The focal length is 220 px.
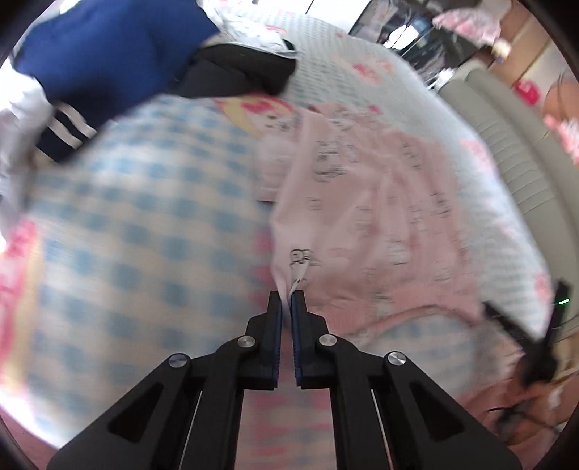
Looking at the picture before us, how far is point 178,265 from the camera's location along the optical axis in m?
0.123

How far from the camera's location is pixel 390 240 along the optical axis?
0.596ft

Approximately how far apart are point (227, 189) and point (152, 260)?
75 mm

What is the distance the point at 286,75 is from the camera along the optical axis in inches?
11.11

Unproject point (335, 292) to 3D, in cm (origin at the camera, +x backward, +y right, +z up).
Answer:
(-14.5, 3.4, -3.5)

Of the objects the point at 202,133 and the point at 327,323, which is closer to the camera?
the point at 327,323

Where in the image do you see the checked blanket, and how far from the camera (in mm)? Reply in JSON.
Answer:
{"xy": [136, 223], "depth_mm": 121}

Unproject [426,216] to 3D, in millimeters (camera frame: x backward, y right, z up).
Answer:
(-244, 183, 32)

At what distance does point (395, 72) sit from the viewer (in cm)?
68.4

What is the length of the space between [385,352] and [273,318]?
4.50 inches

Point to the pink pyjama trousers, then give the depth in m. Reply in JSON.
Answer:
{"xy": [380, 217], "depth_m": 0.191}

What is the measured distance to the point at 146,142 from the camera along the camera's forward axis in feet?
0.498

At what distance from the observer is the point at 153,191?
0.135 metres

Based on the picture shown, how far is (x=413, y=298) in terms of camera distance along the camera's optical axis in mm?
169

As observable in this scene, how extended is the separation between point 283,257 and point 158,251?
78mm

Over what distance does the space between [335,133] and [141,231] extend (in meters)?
0.215

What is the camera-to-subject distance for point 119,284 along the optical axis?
101mm

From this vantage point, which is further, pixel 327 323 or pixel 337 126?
pixel 337 126
